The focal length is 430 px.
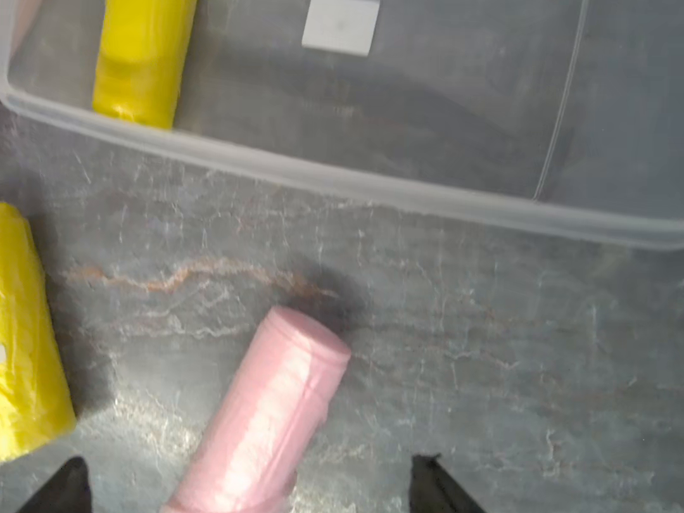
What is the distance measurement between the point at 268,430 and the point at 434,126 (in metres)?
0.18

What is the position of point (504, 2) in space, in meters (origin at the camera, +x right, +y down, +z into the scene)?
(0.085, -0.131, 0.260)

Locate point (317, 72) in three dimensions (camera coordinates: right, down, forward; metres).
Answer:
(-0.017, -0.102, 0.255)

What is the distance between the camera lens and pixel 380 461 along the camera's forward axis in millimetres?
255

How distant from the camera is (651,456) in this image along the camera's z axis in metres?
0.26

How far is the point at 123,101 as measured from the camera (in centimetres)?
20.1

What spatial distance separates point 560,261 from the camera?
0.852 ft

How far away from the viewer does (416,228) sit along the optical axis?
0.26 m

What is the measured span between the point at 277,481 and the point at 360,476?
0.199 ft

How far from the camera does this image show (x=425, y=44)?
0.845ft

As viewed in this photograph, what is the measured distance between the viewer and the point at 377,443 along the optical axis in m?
0.26

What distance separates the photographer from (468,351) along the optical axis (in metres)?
0.26

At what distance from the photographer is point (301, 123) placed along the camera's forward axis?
25.4cm

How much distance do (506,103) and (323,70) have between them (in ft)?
0.33

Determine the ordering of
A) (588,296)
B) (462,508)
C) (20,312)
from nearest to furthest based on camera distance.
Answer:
1. (462,508)
2. (20,312)
3. (588,296)

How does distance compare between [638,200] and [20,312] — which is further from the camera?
[638,200]

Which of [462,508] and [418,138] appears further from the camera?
[418,138]

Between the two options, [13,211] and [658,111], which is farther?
[658,111]

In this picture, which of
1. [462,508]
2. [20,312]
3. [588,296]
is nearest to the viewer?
[462,508]

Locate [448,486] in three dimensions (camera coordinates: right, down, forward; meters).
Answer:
(0.020, 0.043, 0.094)

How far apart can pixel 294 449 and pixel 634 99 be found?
0.796 feet

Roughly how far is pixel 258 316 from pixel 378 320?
70 millimetres

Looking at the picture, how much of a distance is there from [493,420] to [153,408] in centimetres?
19.5
